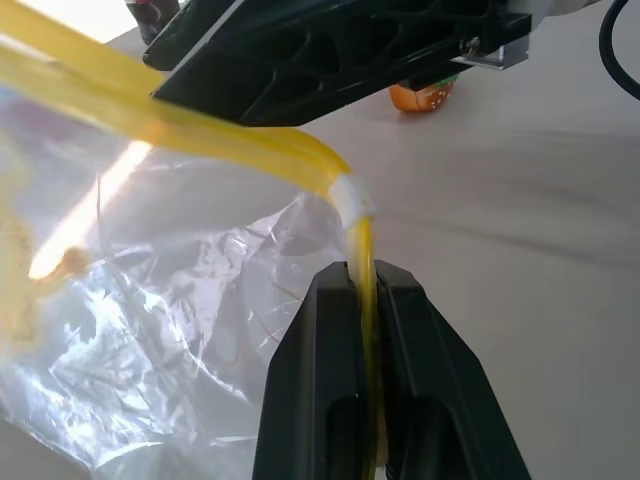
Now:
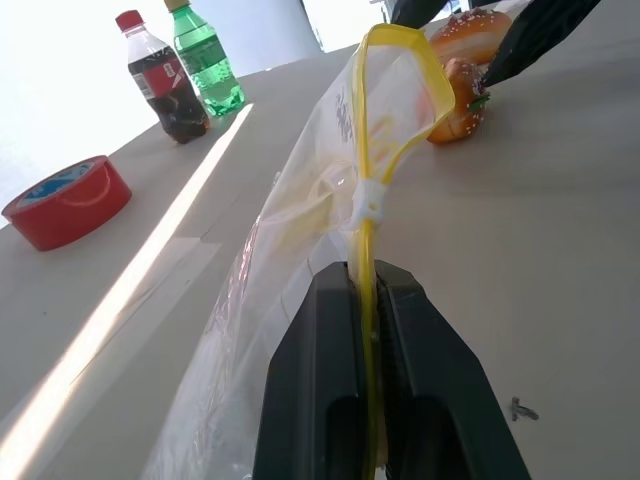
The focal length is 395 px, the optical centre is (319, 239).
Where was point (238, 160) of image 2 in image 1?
hidden
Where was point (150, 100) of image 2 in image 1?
[130, 6]
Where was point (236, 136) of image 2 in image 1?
hidden
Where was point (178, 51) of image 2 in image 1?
out of view
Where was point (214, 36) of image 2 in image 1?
out of view
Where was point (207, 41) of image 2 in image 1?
out of view
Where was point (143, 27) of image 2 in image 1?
out of view
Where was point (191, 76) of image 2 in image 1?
out of view
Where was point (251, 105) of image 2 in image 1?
hidden
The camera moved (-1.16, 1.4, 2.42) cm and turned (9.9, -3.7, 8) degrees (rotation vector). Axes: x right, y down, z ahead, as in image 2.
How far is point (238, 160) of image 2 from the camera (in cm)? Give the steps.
In image 1: hidden, so can't triangulate
Depth: about 40.3 cm
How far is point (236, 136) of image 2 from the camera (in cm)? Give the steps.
In image 1: hidden, so can't triangulate
Depth: about 47.5 cm
